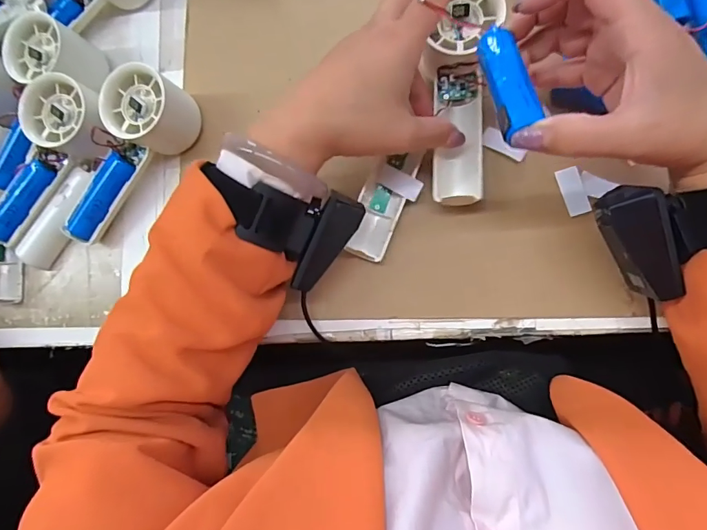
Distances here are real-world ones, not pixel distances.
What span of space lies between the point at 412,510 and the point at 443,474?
39 millimetres

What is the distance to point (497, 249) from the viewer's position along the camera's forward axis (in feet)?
1.032

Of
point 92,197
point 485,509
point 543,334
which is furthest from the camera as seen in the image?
point 92,197

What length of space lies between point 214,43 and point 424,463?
371mm

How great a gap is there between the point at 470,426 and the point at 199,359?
0.168 meters

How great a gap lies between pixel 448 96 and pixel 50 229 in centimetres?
34.4

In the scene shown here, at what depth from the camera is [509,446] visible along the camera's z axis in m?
0.240

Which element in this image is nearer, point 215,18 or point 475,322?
point 475,322

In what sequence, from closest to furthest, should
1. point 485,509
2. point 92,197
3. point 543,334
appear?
point 485,509 < point 543,334 < point 92,197

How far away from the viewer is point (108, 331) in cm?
25.4

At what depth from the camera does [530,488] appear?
8.94 inches

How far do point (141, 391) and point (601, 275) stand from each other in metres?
0.310

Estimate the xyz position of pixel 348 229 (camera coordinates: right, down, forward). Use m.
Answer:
(-0.003, -0.024, 0.291)

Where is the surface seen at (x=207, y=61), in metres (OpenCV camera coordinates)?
(-0.128, -0.179, 0.375)

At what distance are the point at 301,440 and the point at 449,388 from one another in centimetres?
14.1

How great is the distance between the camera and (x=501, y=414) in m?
0.265

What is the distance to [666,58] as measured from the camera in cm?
20.4

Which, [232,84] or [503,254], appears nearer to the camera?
[503,254]

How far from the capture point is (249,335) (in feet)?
0.896

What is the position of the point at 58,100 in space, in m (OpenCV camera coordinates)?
(-0.233, -0.130, 0.338)

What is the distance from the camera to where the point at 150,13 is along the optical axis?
0.389 metres

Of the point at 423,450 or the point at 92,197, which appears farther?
the point at 92,197

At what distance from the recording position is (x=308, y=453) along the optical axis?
0.234 meters
